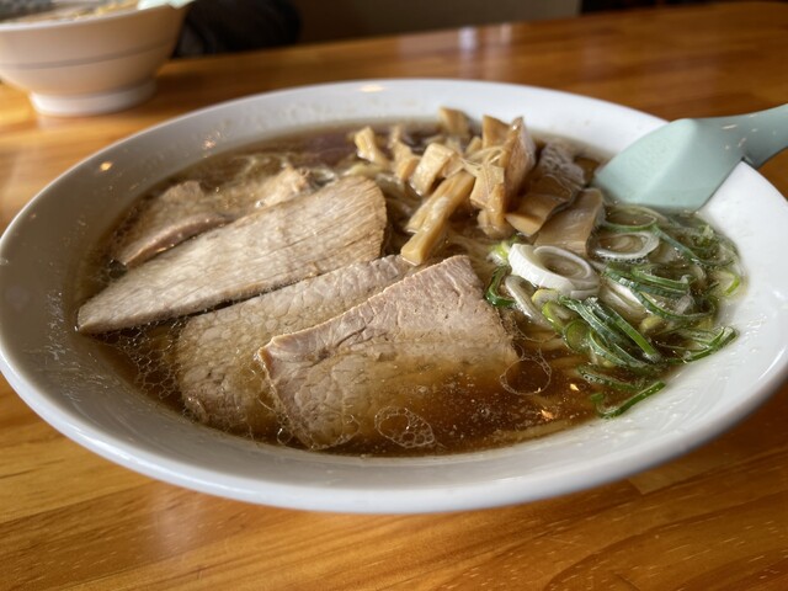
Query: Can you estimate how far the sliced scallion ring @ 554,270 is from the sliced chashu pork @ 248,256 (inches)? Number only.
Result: 3.2
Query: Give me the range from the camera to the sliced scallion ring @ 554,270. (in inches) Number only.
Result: 9.3
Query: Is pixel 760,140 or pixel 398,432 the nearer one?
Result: pixel 398,432
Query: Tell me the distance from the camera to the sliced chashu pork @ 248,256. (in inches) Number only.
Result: 9.7
